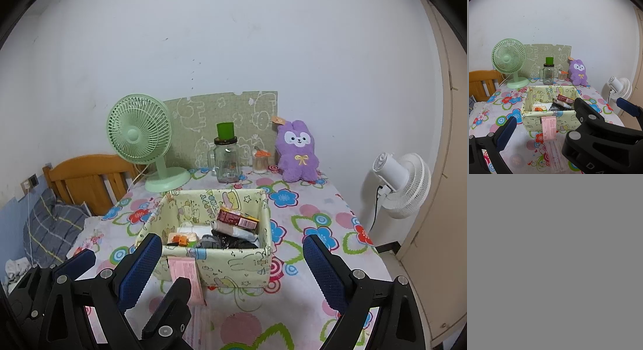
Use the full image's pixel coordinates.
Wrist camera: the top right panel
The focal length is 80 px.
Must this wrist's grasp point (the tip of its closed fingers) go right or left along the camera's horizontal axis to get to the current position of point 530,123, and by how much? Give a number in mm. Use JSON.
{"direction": "left", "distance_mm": 64}

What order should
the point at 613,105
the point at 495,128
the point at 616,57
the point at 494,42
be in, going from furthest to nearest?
the point at 613,105 > the point at 616,57 > the point at 494,42 > the point at 495,128

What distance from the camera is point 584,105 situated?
8.7cm

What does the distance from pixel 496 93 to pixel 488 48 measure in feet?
1.465

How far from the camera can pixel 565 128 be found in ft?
0.821

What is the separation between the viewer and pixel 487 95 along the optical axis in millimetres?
668

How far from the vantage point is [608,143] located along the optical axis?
0.119 feet

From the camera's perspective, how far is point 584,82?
0.600 metres

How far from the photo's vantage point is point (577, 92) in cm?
31.4

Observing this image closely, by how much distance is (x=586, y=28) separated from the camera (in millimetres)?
544

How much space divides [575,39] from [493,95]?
2.386 ft

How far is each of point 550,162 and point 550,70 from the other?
19.32 inches

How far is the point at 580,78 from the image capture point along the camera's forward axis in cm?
58.5

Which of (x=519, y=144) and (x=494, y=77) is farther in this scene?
(x=494, y=77)

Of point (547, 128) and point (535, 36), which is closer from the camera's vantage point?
point (547, 128)

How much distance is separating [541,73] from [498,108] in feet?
1.436

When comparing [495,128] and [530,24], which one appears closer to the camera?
[495,128]

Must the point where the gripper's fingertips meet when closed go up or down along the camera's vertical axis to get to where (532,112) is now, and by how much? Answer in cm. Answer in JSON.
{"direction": "down", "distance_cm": 2.1}

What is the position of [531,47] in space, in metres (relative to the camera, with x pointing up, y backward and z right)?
(0.317, -0.572, -0.187)

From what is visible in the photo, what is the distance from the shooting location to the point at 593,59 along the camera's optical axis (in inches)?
26.97

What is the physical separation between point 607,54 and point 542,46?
62.7 centimetres

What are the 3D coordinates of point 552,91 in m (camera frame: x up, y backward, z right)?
(-0.021, -0.350, -0.014)

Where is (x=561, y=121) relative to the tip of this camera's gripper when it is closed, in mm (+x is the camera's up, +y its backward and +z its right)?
(-57, -102, 28)

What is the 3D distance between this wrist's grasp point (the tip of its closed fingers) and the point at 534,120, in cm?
10.7

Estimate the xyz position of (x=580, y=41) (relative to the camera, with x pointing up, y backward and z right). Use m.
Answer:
(0.390, -0.598, 0.211)

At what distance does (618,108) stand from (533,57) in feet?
4.908

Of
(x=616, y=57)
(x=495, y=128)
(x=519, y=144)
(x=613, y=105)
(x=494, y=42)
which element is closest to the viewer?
(x=519, y=144)
